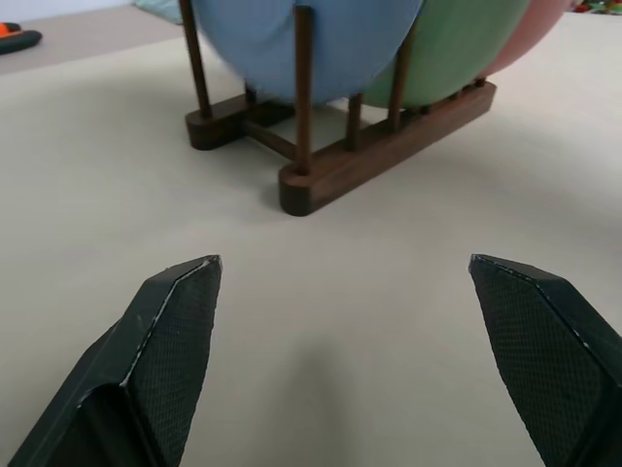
Estimate depth: point (36, 25).
Maybe 0.501 m.
Guess how far point (350, 180) is from the lens.
Estimated at 0.226 m.
From where this photo was taken, how far away is the rack near (388, 146)?
Somewhere near 0.243 m.
Is point (354, 197) less than 0.1 m from the camera?
no
Along the viewing direction, how far away is point (240, 128)?
Looks like 0.272 m.
How far is point (187, 395) from where the picture was taken?
Roughly 0.075 m from the viewpoint.
Say the depth of point (307, 366).
Estimated at 0.137 m.
